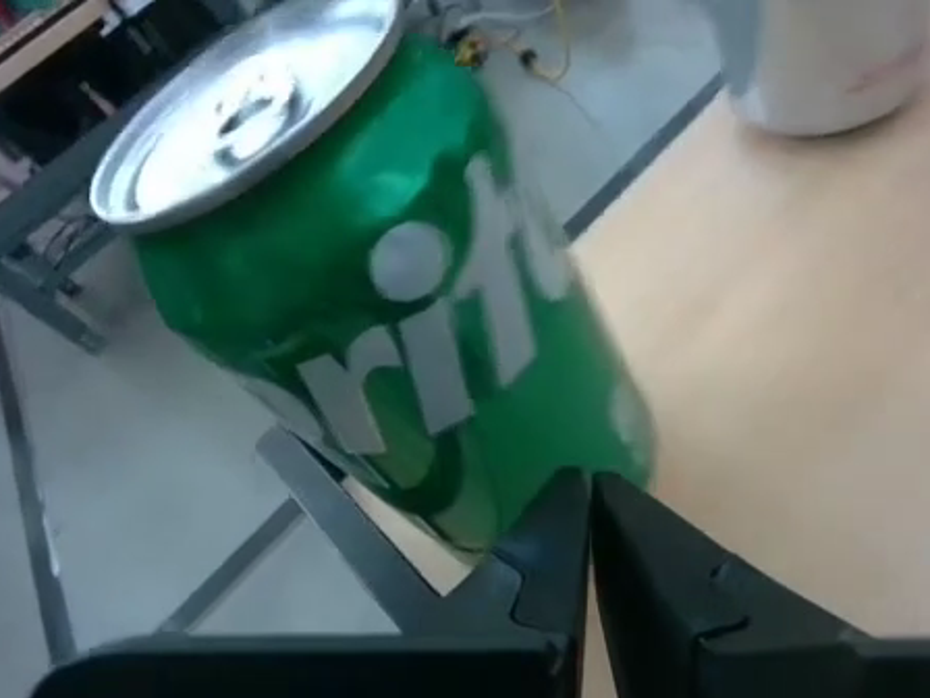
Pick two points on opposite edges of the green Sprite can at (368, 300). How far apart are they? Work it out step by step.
True size ~ 5.6 cm
Endpoints: (242, 381), (531, 198)
Size in pixels = sqrt((531 - 242)**2 + (381 - 198)**2) = 342 px
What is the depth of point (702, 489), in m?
0.166
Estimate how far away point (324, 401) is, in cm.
10.7
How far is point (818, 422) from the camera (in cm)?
16.5
